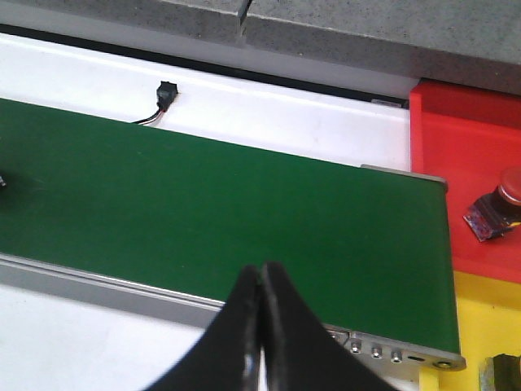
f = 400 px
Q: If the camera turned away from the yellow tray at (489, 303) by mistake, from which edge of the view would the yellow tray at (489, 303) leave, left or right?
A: right
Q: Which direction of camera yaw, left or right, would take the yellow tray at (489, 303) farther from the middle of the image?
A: left
